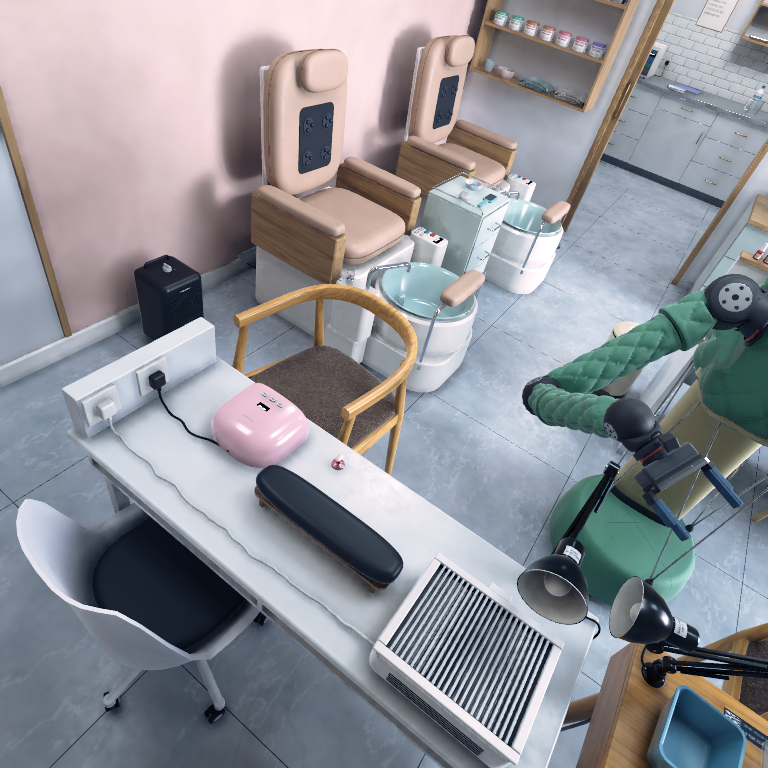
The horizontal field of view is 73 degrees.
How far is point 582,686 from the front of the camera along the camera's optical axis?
5.791 feet

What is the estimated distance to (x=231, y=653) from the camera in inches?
64.35

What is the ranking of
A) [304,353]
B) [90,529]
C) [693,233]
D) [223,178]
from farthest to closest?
[693,233] > [223,178] > [304,353] > [90,529]

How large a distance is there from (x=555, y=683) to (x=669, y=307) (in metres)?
0.986

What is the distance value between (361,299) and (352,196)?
4.070 feet

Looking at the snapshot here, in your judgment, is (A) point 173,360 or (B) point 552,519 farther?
(B) point 552,519

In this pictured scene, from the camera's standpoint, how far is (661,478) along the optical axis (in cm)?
91.6

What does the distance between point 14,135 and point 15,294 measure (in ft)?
1.990

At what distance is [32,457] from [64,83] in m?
1.359

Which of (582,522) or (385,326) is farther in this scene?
(385,326)

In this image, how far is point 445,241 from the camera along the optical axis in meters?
2.806

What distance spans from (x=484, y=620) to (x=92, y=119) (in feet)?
7.069

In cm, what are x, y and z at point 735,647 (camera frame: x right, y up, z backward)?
(99.6, -74.6, -147.0)

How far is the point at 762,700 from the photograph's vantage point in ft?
4.317

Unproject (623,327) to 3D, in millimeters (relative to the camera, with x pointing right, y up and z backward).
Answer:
(1270, 300, -2752)

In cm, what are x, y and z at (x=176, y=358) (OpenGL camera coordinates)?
(-54.3, 6.7, -135.7)

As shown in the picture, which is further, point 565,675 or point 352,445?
point 352,445

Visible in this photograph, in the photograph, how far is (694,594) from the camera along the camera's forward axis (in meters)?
2.107

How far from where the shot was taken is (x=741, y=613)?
82.10 inches

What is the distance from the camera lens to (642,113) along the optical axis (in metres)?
5.546

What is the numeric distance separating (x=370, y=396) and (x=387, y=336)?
111.1 cm

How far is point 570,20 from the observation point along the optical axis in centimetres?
361.5

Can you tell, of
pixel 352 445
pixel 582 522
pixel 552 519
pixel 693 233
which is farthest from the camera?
pixel 693 233
